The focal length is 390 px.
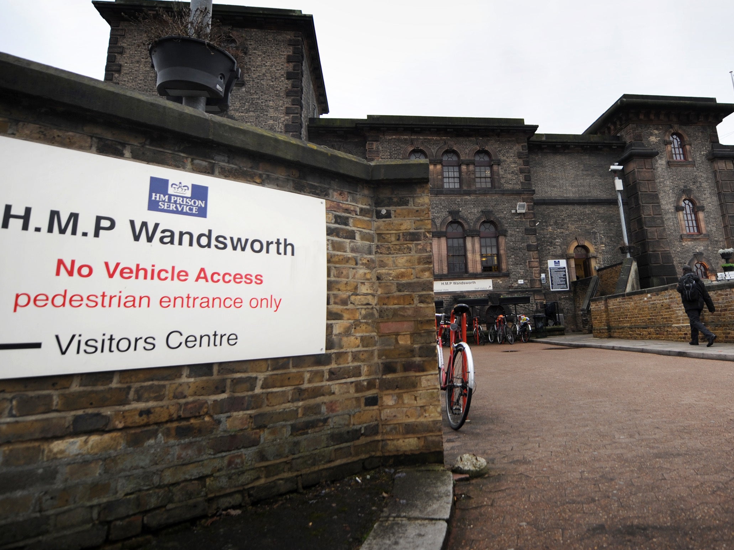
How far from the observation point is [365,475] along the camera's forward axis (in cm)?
233

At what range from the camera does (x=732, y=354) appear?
559cm

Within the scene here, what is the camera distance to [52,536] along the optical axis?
1.75 meters

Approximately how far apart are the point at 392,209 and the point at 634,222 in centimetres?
1825

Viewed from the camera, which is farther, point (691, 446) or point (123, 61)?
point (123, 61)

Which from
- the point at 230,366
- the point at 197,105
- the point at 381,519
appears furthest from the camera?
the point at 197,105

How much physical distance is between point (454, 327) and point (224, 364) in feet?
8.60

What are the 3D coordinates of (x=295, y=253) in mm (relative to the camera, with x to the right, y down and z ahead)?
(-392, -128, 2385)

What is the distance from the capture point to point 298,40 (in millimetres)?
15442

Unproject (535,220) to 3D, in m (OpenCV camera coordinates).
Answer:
(7.55, -2.42, 16.21)

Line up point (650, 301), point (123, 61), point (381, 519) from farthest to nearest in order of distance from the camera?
point (123, 61)
point (650, 301)
point (381, 519)

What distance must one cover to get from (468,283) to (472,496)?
1395cm

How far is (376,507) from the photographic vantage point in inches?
76.1

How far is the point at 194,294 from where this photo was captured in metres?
2.12

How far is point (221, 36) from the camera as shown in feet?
13.3

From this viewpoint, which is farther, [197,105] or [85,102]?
[197,105]

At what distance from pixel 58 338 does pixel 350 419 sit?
1431mm

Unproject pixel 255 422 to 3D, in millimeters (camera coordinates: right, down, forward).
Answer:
(-556, 772, 2152)

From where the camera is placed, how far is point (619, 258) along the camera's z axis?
1607 cm

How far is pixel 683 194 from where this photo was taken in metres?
15.7

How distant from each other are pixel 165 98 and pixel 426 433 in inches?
149

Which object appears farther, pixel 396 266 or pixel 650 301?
pixel 650 301

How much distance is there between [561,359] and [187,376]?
775 cm
